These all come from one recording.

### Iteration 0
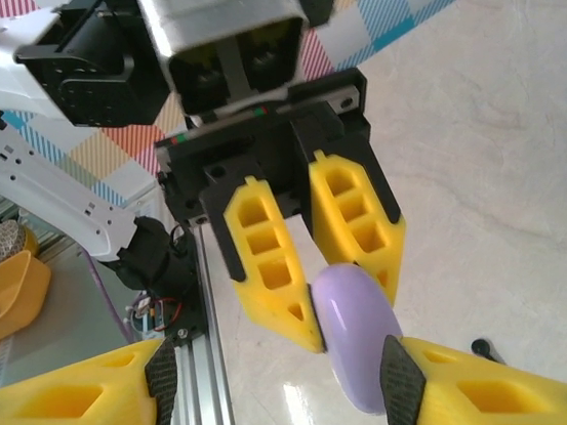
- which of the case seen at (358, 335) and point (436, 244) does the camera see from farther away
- point (436, 244)

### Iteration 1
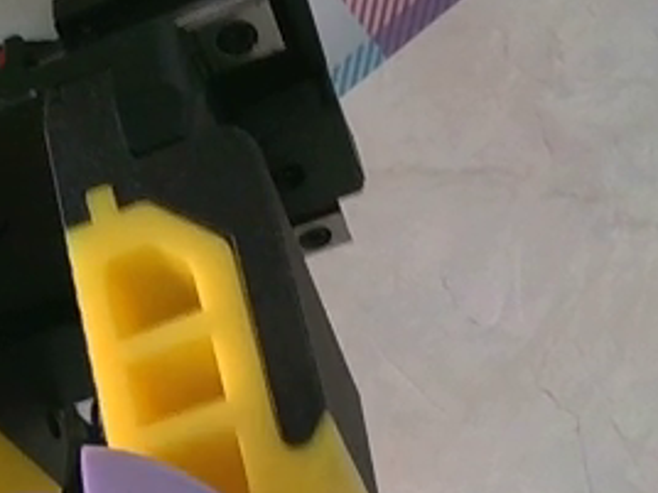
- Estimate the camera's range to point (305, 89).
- approx. 148mm
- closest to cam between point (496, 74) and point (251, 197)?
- point (251, 197)
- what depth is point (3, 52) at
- approx. 138mm
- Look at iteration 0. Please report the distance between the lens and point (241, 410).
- approx. 465mm
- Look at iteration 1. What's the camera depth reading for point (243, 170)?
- approx. 116mm

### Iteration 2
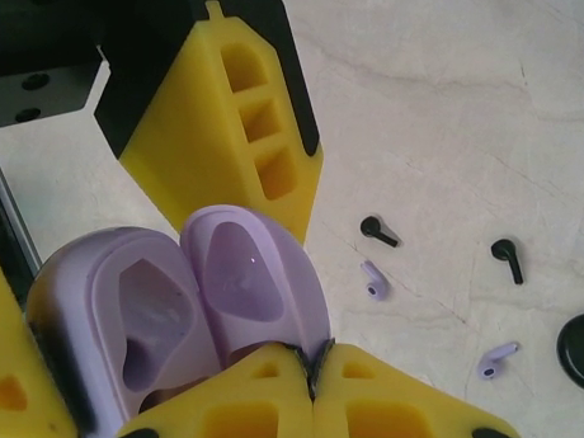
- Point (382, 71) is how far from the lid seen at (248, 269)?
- approx. 375mm
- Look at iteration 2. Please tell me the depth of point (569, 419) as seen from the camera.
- approx. 316mm
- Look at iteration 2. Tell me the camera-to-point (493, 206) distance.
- approx. 366mm
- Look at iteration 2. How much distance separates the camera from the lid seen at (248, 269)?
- approx. 92mm
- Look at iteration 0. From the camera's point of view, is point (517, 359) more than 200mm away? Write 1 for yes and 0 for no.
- 1
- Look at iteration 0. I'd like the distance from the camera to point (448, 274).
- approx. 439mm
